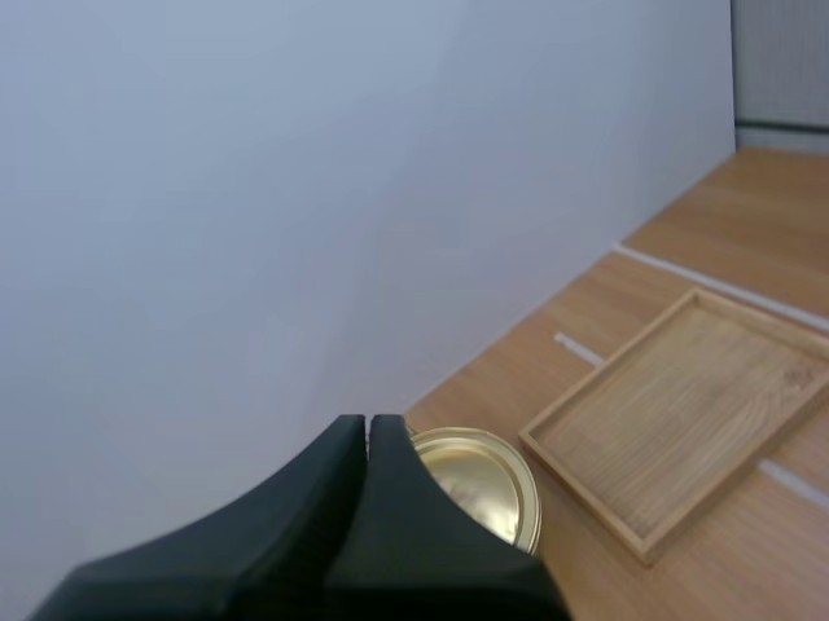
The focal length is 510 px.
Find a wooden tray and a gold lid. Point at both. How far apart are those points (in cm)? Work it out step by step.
Wooden tray: pixel (663, 427), depth: about 46.9 cm
Gold lid: pixel (485, 475), depth: about 43.6 cm
Difference in the image plane: about 17.4 cm
Depth difference = 46.9 - 43.6 = 3.3 cm
Distance = sqrt(difference in the image plane^2 + depth difference^2) = sqrt(17.4^2 + 3.3^2) = 17.7 cm
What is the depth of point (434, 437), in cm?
47.9
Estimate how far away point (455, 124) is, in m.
0.509
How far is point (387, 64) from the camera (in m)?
0.453
